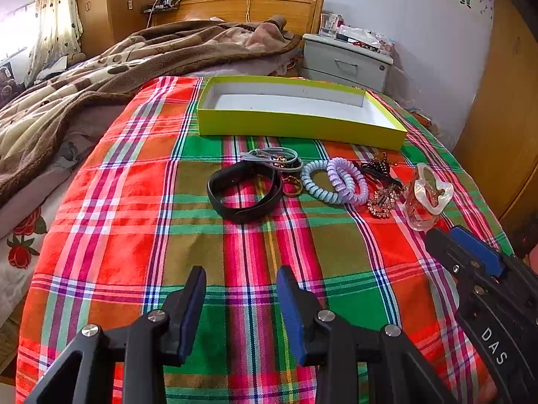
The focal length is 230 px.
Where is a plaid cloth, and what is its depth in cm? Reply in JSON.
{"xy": [136, 219], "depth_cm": 17.3}
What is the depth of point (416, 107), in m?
0.892
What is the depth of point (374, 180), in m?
0.206
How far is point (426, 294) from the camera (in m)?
0.126
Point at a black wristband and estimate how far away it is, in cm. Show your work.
Pixel: (223, 179)
Endpoints: (212, 205), (280, 177)
Span in the image = √((280 − 212)² + (205 − 177)²) = 74 px
True span ≈ 6.2 cm
Distance from the camera = focal length × true span ÷ span in the image = 230 × 6.2 ÷ 74 = 19.3 cm
